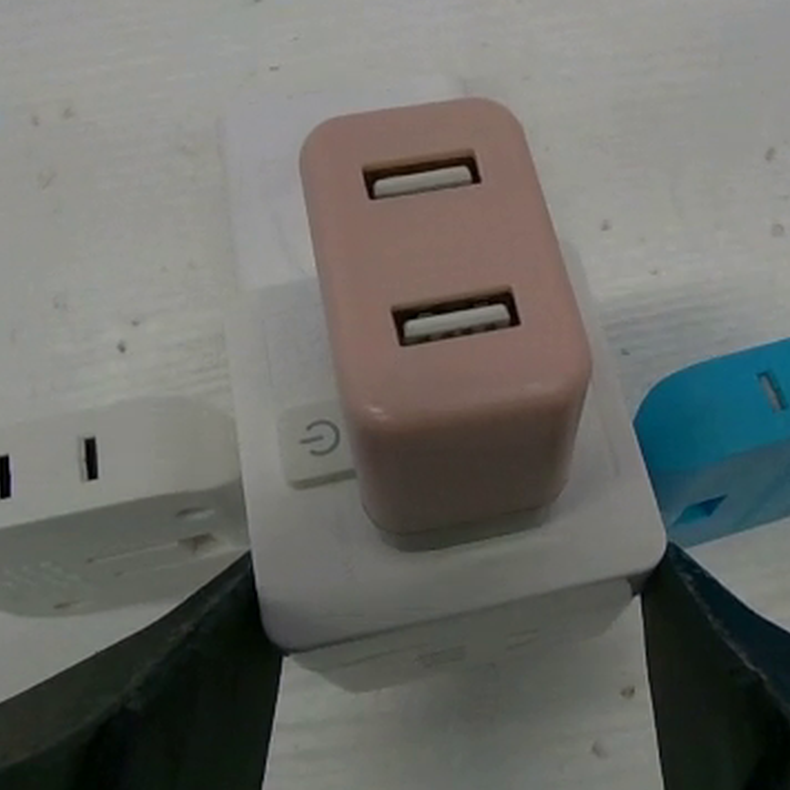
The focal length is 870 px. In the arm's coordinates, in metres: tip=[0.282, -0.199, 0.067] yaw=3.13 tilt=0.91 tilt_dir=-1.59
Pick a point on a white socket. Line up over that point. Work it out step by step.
White socket: at (462, 582)
Going straight down, the gripper lands at: (472, 558)
Gap right in the picture ≈ -0.001 m
Gap up in the picture ≈ 0.000 m
Picture right, in the arm's axes = (cos(yaw), sin(yaw)) = (cos(3.13), sin(3.13)) = (-1.000, 0.012)
Picture up, in the arm's axes = (-sin(yaw), cos(yaw)) = (-0.012, -1.000)
Move = gap right × picture right + gap up × picture up = -0.001 × (-1.000, 0.012) + 0.000 × (-0.012, -1.000) = (0.001, 0.000) m
Goal = tip + move = (0.282, -0.199) + (0.001, 0.000) = (0.283, -0.199) m
Length of the move = √(0.001² + 0.000²) = 0.001 m
Lined up to begin with (within 0.02 m)? 0.001 < 0.02, so yes
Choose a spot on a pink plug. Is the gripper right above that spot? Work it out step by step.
Pink plug: at (451, 320)
Going straight down, the gripper lands at: (472, 558)
Gap right in the picture ≈ 0.000 m
Gap up in the picture ≈ 0.030 m
Picture right, in the arm's axes = (cos(yaw), sin(yaw)) = (cos(3.13), sin(3.13)) = (-1.000, 0.012)
Picture up, in the arm's axes = (-sin(yaw), cos(yaw)) = (-0.012, -1.000)
Move = gap right × picture right + gap up × picture up = 0.000 × (-1.000, 0.012) + 0.030 × (-0.012, -1.000) = (0.000, -0.030) m
Goal = tip + move = (0.282, -0.199) + (0.000, -0.030) = (0.282, -0.229) m
Length of the move = √(0.000² + (-0.030)²) = 0.030 m
Lined up (within 0.02 m)? 0.030 ≥ 0.02, so no
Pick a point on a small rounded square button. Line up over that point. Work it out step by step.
Small rounded square button: at (289, 471)
Going straight down, the gripper lands at: (472, 558)
Gap right in the picture ≈ -0.025 m
Gap up in the picture ≈ 0.015 m
Picture right, in the arm's axes = (cos(yaw), sin(yaw)) = (cos(3.13), sin(3.13)) = (-1.000, 0.012)
Picture up, in the arm's axes = (-sin(yaw), cos(yaw)) = (-0.012, -1.000)
Move = gap right × picture right + gap up × picture up = -0.025 × (-1.000, 0.012) + 0.015 × (-0.012, -1.000) = (0.025, -0.015) m
Goal = tip + move = (0.282, -0.199) + (0.025, -0.015) = (0.307, -0.214) m
Length of the move = √(0.025² + (-0.015)²) = 0.029 m
Lined up to begin with (within 0.02 m)? 0.029 ≥ 0.02, so no
